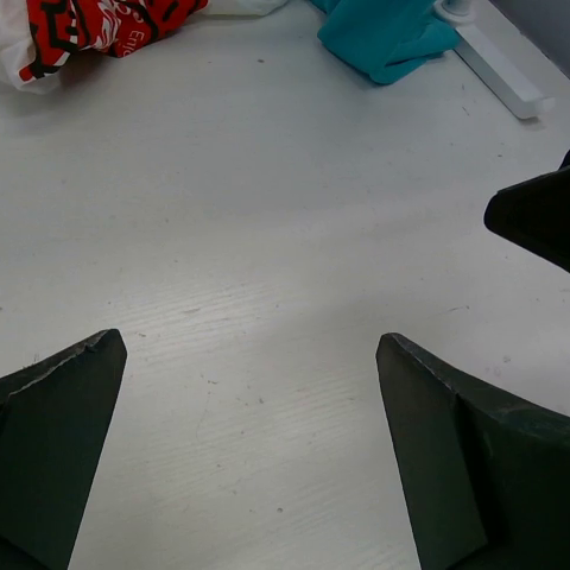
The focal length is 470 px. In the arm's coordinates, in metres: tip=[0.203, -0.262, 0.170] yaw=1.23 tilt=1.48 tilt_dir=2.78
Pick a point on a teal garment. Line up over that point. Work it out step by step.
Teal garment: pixel (384, 38)
Going straight down, the gripper lands at: (203, 461)
Offset right in the image ≈ 0.135 m
Offset up in the image ≈ 0.384 m
Image right, in the arm's axes = (cos(yaw), sin(yaw)) = (cos(1.23), sin(1.23)) = (0.334, 0.942)
Image up, in the arm's axes = (-sin(yaw), cos(yaw)) = (-0.942, 0.334)
Move = offset right × image right + offset up × image up = 0.135 × (0.334, 0.942) + 0.384 × (-0.942, 0.334) = (-0.317, 0.255) m
Target = tip + move = (0.203, -0.262) + (-0.317, 0.255) = (-0.114, -0.007) m
Distance to move = √((-0.317)² + 0.255²) = 0.407 m
Lined up before moving (within 0.02 m)? 0.407 ≥ 0.02, so no
